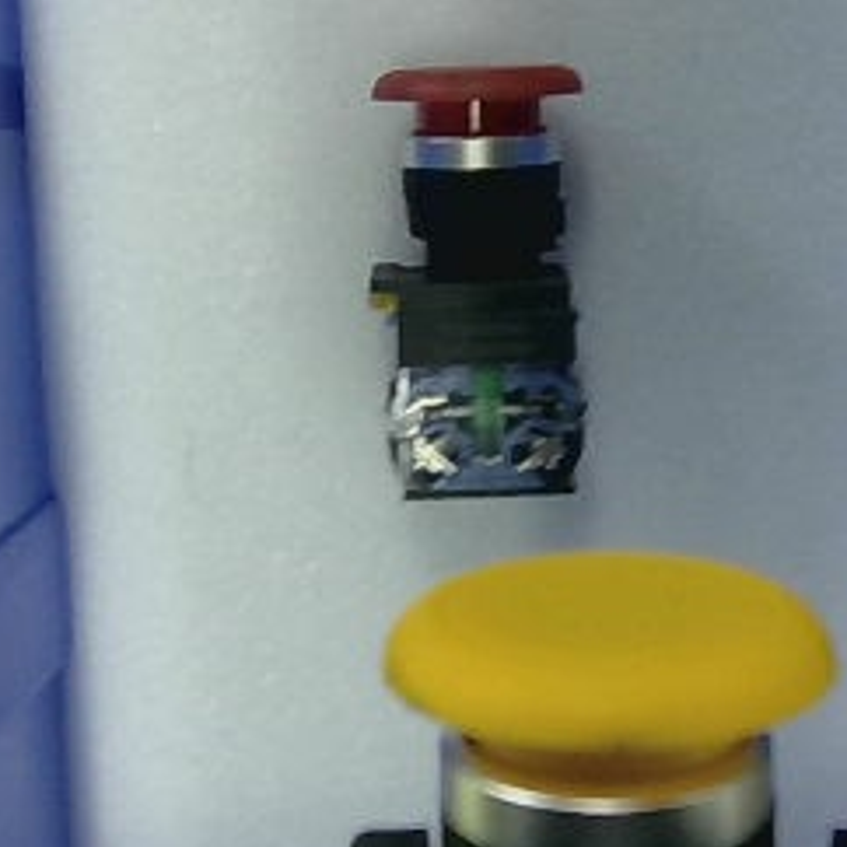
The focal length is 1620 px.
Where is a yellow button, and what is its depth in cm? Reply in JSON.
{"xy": [568, 656], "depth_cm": 13.5}
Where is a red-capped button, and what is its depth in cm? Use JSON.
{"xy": [474, 103], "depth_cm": 28.6}
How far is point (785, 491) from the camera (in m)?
0.329
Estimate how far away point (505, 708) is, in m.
0.132
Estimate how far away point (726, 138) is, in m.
0.320
